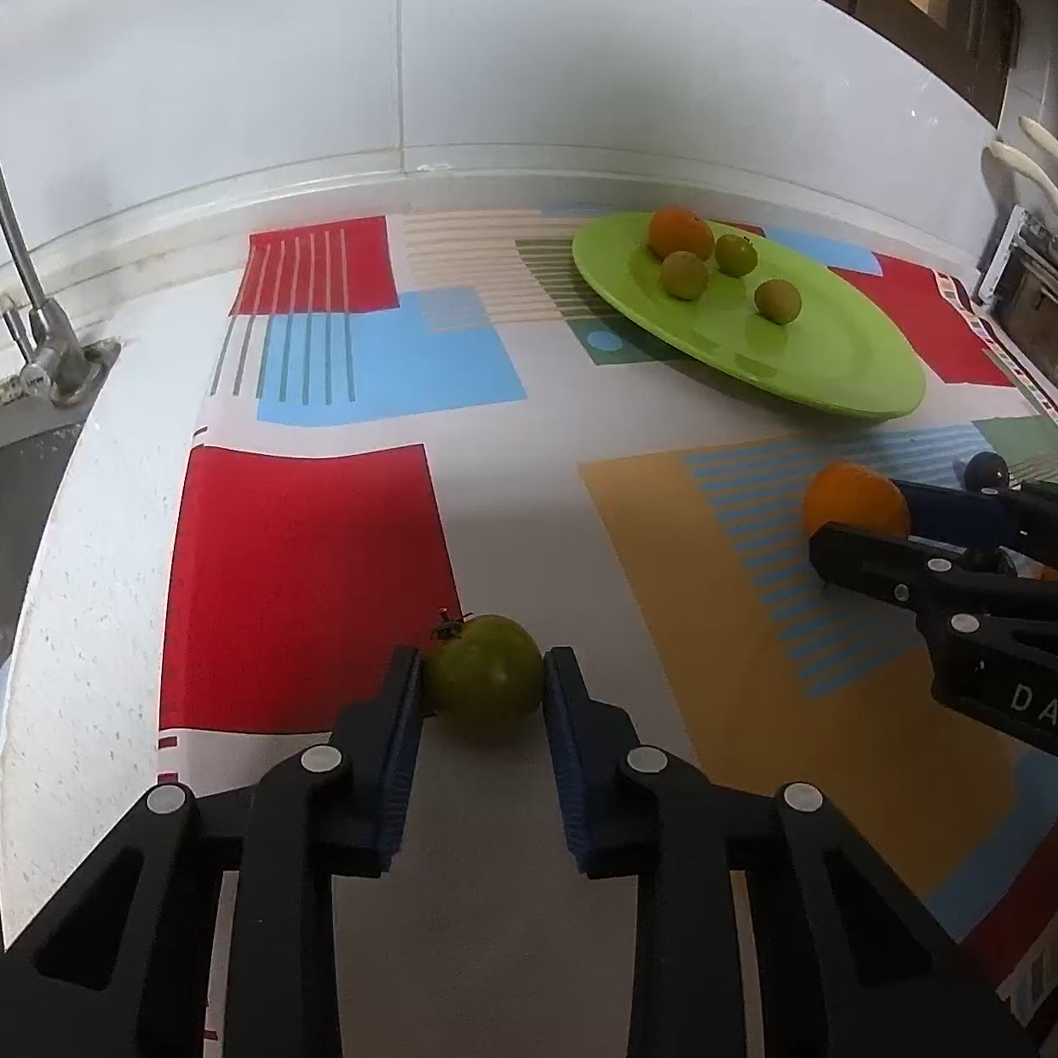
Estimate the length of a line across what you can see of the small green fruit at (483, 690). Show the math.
Actual size ~ 2.8 cm
Edges: (483, 615), (483, 738)
Apparent size = 738 - 615 = 123 px
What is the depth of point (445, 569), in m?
0.149
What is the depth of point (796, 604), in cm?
14.4
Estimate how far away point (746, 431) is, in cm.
19.2
